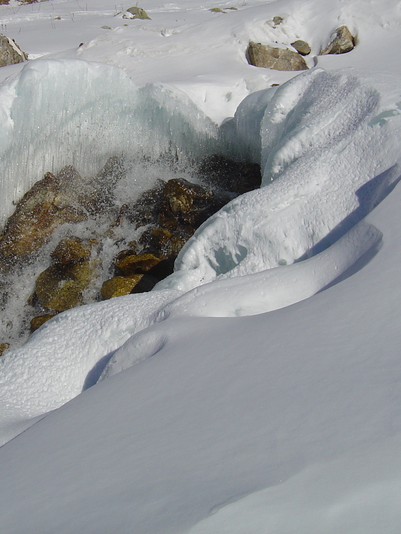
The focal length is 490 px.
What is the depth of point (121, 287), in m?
4.535
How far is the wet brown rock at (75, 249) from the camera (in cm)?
481.6
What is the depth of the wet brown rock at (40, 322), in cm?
443.4
